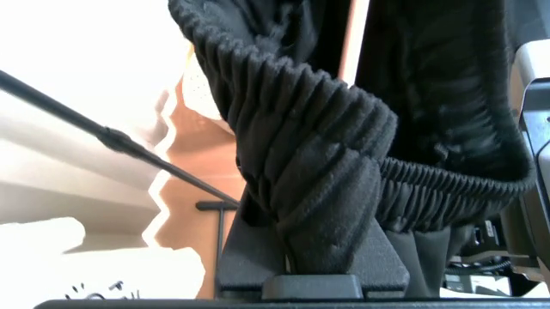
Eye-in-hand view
Q1. Which object has the greater depth, the spot at pixel column 485, row 287 or the spot at pixel column 517, row 223?
a) the spot at pixel column 517, row 223
b) the spot at pixel column 485, row 287
A1. b

Q2. What's the length of the vector from the spot at pixel column 494, row 282 to the spot at pixel column 517, row 223?
a) 62.3 cm
b) 41.1 cm
A2. a

Q3. Find the depth of the spot at pixel column 530, row 42.
a) 17.0 cm
b) 35.5 cm
A3. b

Q4. What's the distance to the spot at pixel column 485, row 245 from the camera position?
a) 146.4 cm
b) 79.4 cm
A4. b

Q5. Checking: how far is the spot at pixel column 494, row 282 from my camera right now?
a) 81.9 cm
b) 53.4 cm
c) 34.8 cm
d) 22.7 cm
A5. a

